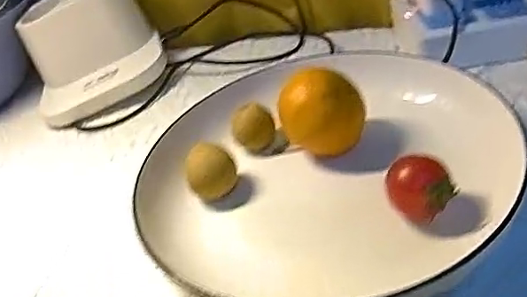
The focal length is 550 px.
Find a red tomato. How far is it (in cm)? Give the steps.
Pixel: (416, 181)
Edges: (394, 161), (442, 210)
Span in the image = sqrt((442 - 394)^2 + (210 - 161)^2) = 69 px
Actual span ≈ 2.8 cm
Depth = focal length * actual span / span in the image = 550 * 2.8 / 69 = 22.3 cm
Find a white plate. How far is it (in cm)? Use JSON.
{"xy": [308, 237], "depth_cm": 23.5}
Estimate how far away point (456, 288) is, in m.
0.199
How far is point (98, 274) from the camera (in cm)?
25.8
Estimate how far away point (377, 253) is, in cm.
21.6
